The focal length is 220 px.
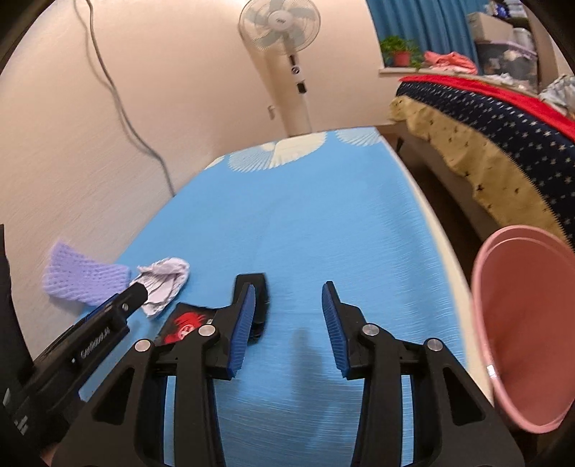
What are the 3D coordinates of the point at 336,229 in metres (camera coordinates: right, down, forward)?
(0.056, -0.008, 0.244)

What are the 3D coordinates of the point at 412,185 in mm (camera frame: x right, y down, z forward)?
(166, -68, 255)

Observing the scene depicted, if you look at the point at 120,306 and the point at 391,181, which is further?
the point at 391,181

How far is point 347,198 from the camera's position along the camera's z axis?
0.284m

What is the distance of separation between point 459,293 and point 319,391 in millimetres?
133

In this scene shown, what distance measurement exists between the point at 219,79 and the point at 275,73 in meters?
0.800

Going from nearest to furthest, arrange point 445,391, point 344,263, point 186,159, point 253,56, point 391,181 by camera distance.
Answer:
point 445,391 → point 344,263 → point 391,181 → point 186,159 → point 253,56

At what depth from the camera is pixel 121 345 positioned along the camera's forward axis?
183mm

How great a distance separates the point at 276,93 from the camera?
4.298 ft

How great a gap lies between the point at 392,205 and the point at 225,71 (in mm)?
856

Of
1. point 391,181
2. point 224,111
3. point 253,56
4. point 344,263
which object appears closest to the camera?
point 344,263

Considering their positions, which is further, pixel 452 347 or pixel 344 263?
pixel 344 263

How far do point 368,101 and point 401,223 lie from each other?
1.462 metres

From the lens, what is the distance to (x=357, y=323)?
82 mm

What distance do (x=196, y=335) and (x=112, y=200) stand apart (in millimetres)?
375

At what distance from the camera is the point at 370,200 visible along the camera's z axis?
0.866 feet

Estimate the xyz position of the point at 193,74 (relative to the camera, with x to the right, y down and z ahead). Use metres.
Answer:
(-0.287, -0.496, 0.498)

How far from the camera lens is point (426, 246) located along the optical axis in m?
0.173

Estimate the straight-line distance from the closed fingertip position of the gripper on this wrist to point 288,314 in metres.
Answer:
0.057

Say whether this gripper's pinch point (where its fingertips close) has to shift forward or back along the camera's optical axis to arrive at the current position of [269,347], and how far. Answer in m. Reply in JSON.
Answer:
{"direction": "forward", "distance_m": 0.028}

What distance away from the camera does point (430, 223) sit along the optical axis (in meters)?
0.197

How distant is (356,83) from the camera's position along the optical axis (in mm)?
1182

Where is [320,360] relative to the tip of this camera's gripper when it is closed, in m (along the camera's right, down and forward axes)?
(0.022, 0.053, 0.010)

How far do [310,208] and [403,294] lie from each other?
0.168 meters

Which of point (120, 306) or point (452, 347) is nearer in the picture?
point (452, 347)

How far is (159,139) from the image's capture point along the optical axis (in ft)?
1.338

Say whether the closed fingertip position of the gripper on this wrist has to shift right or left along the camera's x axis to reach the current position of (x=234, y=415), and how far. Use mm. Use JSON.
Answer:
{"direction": "left", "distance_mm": 39}
